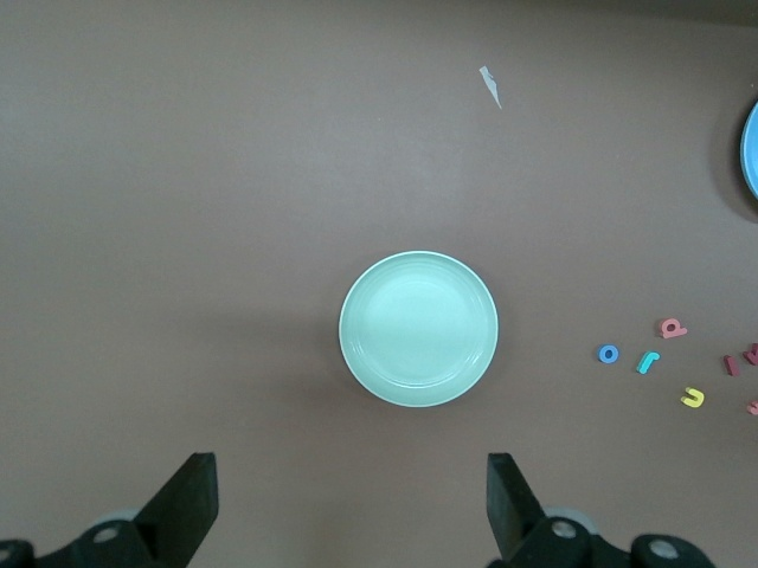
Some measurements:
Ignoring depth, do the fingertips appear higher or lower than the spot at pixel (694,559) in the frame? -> higher
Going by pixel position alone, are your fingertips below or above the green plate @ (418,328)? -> below
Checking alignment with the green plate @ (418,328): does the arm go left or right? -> right
